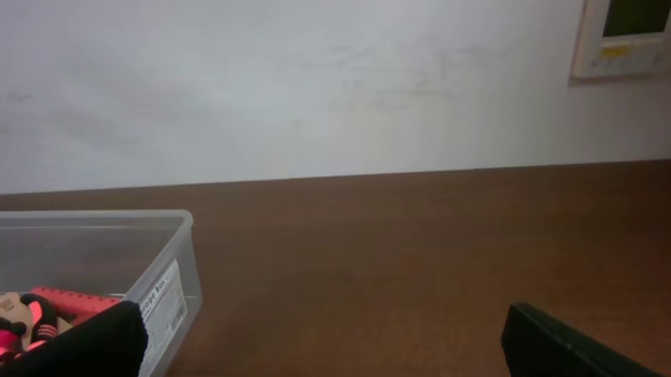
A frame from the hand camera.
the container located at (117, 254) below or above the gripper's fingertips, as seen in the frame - above
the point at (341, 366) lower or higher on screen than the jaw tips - lower
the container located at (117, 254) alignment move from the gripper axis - left by 207mm, down by 146mm
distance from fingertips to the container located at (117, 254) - 346mm
